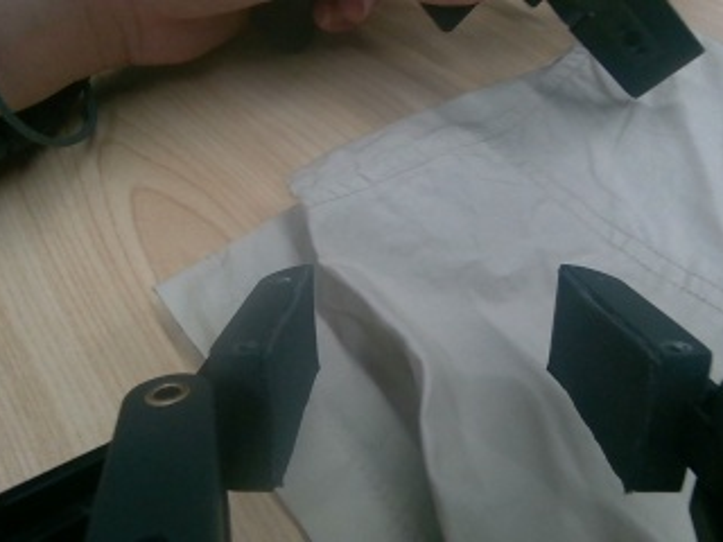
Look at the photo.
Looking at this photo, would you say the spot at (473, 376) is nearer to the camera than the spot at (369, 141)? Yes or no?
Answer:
yes
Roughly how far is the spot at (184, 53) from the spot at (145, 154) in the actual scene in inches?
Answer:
I get 1.9 inches.
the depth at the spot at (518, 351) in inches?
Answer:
Around 4.5 inches.
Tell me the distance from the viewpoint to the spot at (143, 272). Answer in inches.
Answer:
Approximately 5.7 inches.
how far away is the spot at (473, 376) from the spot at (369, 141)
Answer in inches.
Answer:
Close to 2.8 inches.
